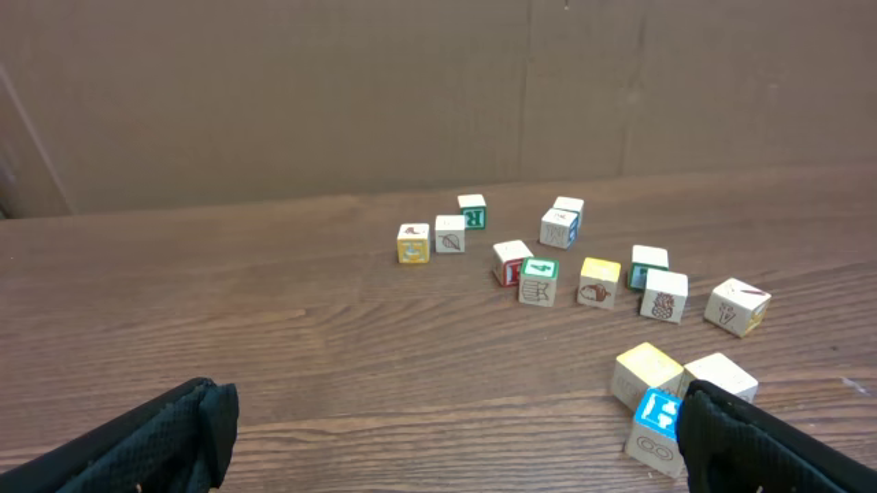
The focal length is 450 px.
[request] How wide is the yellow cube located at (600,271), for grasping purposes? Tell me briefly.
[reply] Around 3.0 cm across.
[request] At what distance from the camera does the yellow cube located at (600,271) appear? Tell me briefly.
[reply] Roughly 37.7 cm.
